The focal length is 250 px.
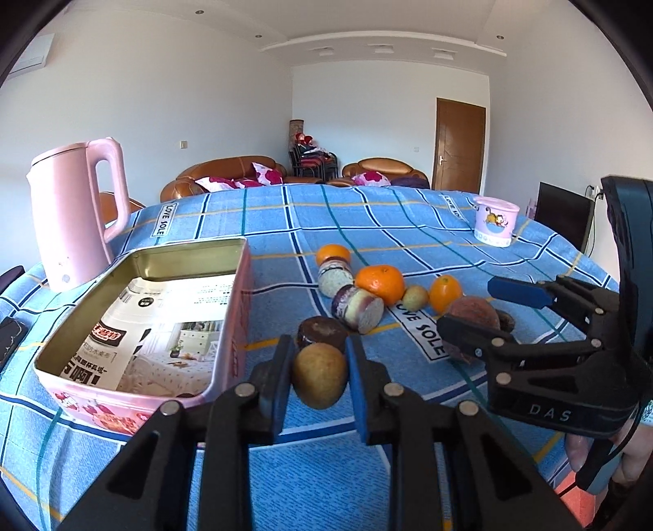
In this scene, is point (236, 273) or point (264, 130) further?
point (264, 130)

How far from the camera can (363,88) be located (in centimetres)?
331.8

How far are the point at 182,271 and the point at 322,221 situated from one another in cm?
24.2

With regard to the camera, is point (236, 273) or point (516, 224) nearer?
point (236, 273)

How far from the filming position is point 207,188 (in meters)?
2.117

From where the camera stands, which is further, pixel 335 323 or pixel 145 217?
pixel 145 217

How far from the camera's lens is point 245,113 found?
9.413ft

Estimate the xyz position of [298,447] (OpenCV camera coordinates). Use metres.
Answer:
(-0.011, 0.089, 0.111)

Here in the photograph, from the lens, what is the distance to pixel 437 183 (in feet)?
12.111

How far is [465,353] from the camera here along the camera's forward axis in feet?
0.402

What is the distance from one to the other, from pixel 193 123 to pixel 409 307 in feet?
10.069

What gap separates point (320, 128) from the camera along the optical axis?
388.6 cm

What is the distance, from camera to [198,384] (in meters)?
0.142

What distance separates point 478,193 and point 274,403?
4673 mm

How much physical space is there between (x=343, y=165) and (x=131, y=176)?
3371 mm

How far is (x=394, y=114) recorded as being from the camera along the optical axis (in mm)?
3385

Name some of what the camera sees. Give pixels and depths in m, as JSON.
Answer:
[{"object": "small brown fruit", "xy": [319, 380], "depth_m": 0.095}, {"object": "pink tin", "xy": [241, 286], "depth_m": 0.188}]

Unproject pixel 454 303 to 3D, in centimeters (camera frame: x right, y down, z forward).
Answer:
(9.8, 1.7, 16.3)
